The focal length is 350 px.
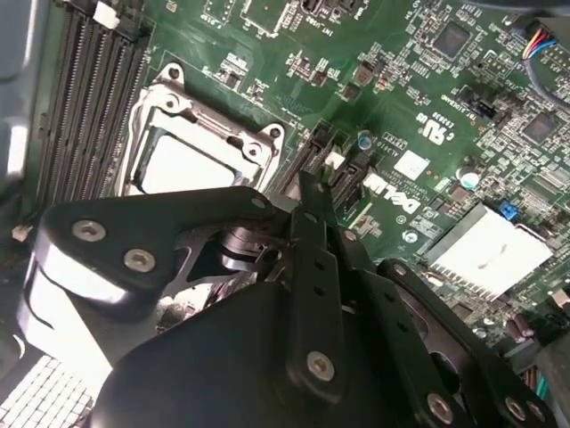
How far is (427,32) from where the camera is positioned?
146 millimetres

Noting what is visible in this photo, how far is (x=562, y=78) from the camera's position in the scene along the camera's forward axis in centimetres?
14.7

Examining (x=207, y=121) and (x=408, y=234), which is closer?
(x=207, y=121)

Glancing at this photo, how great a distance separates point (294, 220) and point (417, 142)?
0.085 m

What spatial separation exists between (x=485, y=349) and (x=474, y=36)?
0.401ft

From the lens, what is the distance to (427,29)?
0.478 ft

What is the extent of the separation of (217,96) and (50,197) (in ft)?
0.431

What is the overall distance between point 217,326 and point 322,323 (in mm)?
22

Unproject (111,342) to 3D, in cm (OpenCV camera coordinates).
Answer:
(-3.4, 2.6, 6.9)

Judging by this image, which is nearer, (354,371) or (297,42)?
(354,371)

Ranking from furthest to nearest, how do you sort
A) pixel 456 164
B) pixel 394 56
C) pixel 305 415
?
1. pixel 456 164
2. pixel 394 56
3. pixel 305 415

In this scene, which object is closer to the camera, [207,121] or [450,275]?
[207,121]

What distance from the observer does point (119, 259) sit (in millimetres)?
72

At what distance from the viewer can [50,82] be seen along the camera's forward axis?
0.584 feet

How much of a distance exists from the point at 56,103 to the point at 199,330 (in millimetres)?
173

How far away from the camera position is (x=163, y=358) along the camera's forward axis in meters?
0.062

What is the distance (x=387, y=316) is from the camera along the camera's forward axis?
8.7 centimetres

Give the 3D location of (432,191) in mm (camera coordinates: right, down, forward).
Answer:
(77, -10, 182)

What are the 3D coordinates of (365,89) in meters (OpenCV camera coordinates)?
(0.038, -0.056, 0.161)

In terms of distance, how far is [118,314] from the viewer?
0.071 meters

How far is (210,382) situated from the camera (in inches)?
2.39

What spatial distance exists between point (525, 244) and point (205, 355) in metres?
0.179

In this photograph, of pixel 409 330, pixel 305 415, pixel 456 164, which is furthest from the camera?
pixel 456 164
